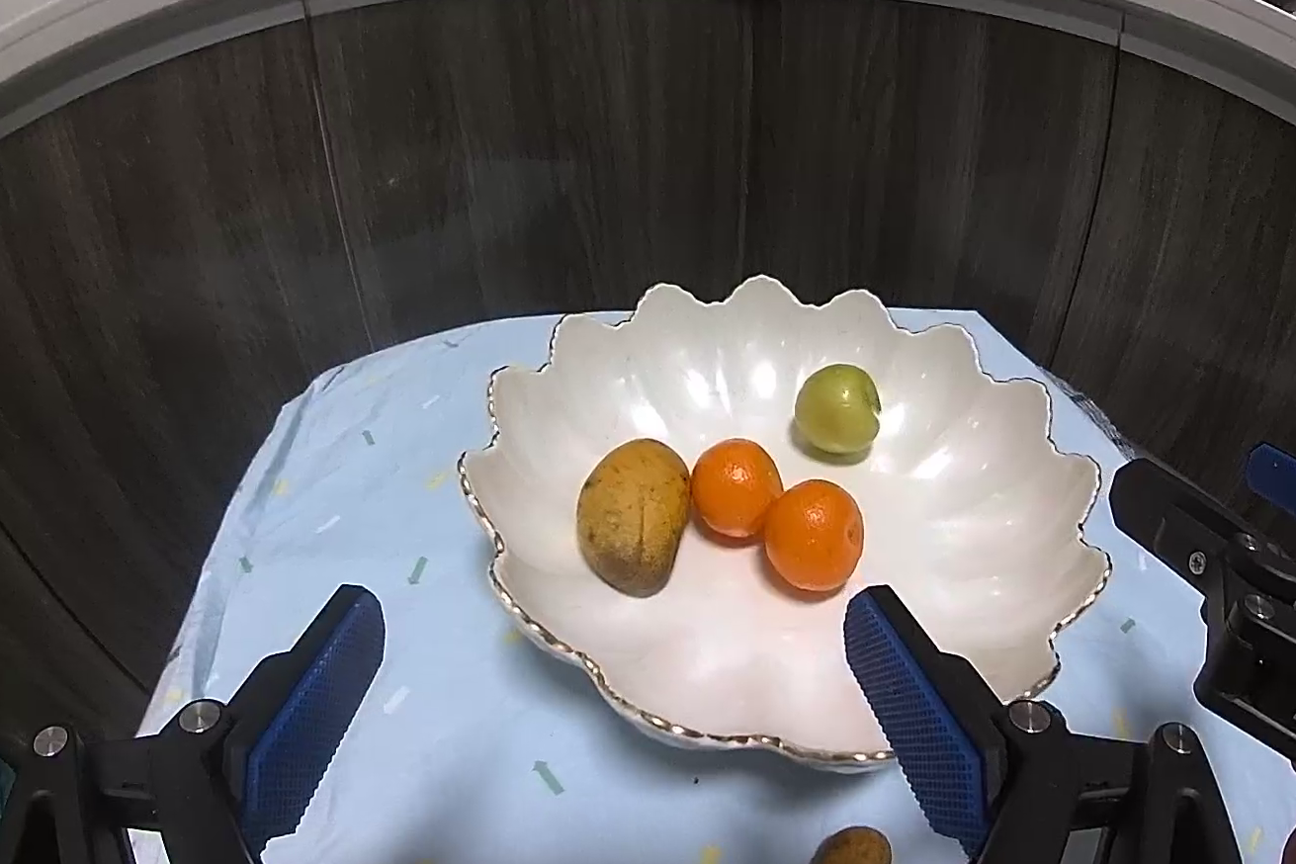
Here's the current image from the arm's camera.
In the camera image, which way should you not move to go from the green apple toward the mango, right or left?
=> Right.
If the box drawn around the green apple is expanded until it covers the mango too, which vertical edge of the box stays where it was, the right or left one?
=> Right.
